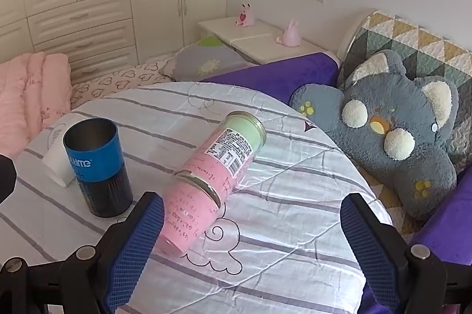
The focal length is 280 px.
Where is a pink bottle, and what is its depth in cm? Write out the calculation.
Pixel: (202, 185)
Endpoints: (181, 166), (228, 196)
Size in pixels = √((228 - 181)² + (196 - 166)²) = 56 px
Real size ≈ 6.1 cm
Depth = focal length · real size / size in pixels = 280 · 6.1 / 56 = 30.5 cm
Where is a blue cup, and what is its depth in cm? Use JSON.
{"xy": [94, 158], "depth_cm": 24.7}
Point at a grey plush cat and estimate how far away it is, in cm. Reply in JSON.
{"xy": [392, 122], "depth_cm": 74.1}
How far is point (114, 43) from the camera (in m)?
1.821
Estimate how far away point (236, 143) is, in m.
0.333
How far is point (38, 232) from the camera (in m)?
0.257
